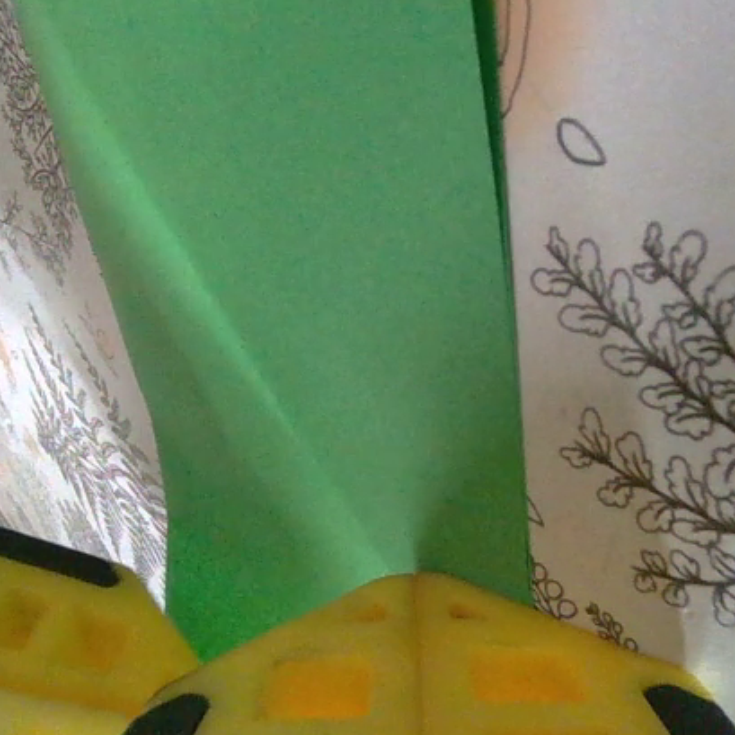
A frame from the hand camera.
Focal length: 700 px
1. How far ahead of your fingertips is the green sheet near (259, 76), counting only the way the gripper faces?
11mm
2. Please report the up or down distance, in the wrist camera image, between the gripper's pointing line and the green sheet near (259, 76).
66mm up
3. Could you tell me how far to the left or right the green sheet near (259, 76) is from the fingers?
18mm to the left
